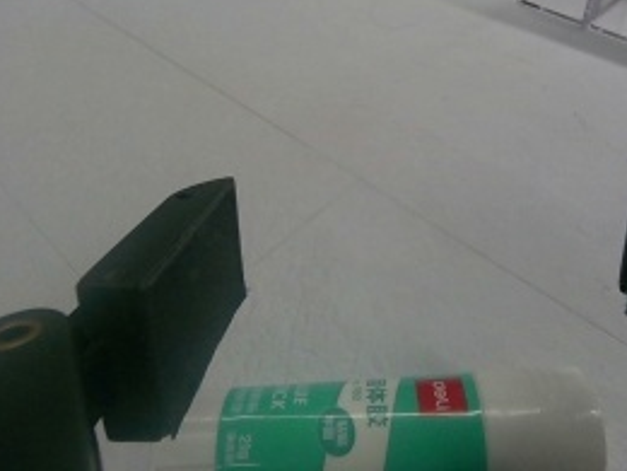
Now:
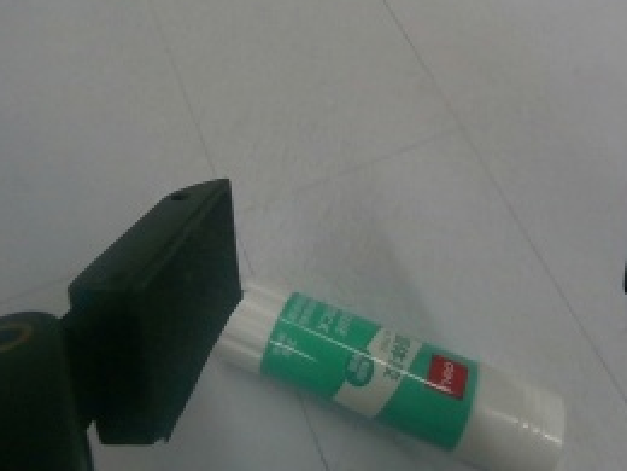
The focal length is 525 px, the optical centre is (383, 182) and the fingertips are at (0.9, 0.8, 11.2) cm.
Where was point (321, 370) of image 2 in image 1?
[293, 454]
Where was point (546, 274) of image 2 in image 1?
[502, 273]
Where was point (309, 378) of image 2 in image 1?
[283, 467]
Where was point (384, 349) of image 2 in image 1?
[358, 398]
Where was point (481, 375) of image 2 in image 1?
[478, 379]
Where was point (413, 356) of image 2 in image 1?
[394, 393]
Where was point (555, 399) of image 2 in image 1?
[569, 369]
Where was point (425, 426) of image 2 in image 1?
[440, 459]
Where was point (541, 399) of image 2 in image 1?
[554, 376]
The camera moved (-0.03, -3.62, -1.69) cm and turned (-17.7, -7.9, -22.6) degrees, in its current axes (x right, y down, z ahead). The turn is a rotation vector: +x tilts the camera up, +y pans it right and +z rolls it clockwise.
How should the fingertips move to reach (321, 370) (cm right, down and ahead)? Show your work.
Same point in image 1: (293, 454)
Lens distortion: small
With the camera's turn undone = (293, 454) rotated by (17.7, 7.9, 22.6) degrees = (313, 237)
Disparity in y = 237 − 370 = -133 px
Pixels from centre = 237 − 182 = 55 px
Depth = (focal length × move down − pixels from centre × move ahead) / disparity = (525 × (-3.62) − 55 × (-1.69)) / (-133) = (-1900.5 − (-92.95)) / (-133) = -1807.55 / (-133) = 13.6 cm
Right of the camera = (x − centre x) × depth / focal length = (321 − 383) × 13.6 / 525 = -1.6 cm
Down from the camera = (y − centre y) × depth / focal length = (370 − 182) × 13.6 / 525 = 4.9 cm
Offset = (right, down, depth) − fingertips = (-1.6, 4.9, 13.6) − (0.9, 0.8, 11.2) = (-2.5, 4.1, 2.4) cm
Is that point where the fingertips would close? no
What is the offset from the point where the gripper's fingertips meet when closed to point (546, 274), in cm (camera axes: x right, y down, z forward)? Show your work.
Same point in image 1: (502, 273)
Lens distortion: small
With the camera's turn undone = (502, 273) rotated by (17.7, 7.9, 22.6) degrees = (563, 168)
Disparity in y = 168 − 274 = -106 px
Pixels from centre = 168 − 182 = -14 px
Depth = (focal length × move down − pixels from centre × move ahead) / disparity = (525 × (-3.62) − (-14) × (-1.69)) / (-106) = (-1900.5 − 23.66) / (-106) = -1924.16 / (-106) = 18.2 cm
Right of the camera = (x − centre x) × depth / focal length = (546 − 383) × 18.2 / 525 = 5.7 cm
Down from the camera = (y − centre y) × depth / focal length = (274 − 182) × 18.2 / 525 = 3.2 cm
Offset = (right, down, depth) − fingertips = (5.7, 3.2, 18.2) − (0.9, 0.8, 11.2) = (4.8, 2.4, 7.0) cm
Is that point where the fingertips would close? no
